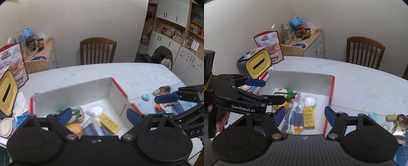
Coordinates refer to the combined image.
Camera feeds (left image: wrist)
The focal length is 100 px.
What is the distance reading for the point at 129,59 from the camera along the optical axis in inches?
59.53

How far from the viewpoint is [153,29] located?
2059 mm

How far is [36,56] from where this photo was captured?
56.5 cm

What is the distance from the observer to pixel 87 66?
56.4cm

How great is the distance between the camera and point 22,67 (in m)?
0.350

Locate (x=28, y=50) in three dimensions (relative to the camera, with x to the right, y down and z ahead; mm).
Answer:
(-617, -313, 596)

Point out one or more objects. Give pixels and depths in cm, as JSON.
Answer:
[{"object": "white marble bench", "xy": [134, 75], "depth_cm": 55.4}, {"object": "wooden chair", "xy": [98, 40], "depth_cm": 101.0}, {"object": "white cardboard box", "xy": [71, 94], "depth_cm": 29.8}]

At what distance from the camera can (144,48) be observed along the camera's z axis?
8.456ft

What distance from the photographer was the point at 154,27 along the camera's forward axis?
2.026m

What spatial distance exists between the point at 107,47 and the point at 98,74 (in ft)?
2.447

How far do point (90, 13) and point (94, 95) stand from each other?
39.13 inches

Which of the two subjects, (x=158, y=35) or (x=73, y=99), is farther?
(x=158, y=35)

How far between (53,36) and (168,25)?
2871mm

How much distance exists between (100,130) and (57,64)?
3.702ft

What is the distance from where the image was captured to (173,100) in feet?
0.461

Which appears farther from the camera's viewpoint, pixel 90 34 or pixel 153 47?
pixel 153 47

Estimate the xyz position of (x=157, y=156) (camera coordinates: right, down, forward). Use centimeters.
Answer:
(3.3, 4.0, 3.6)
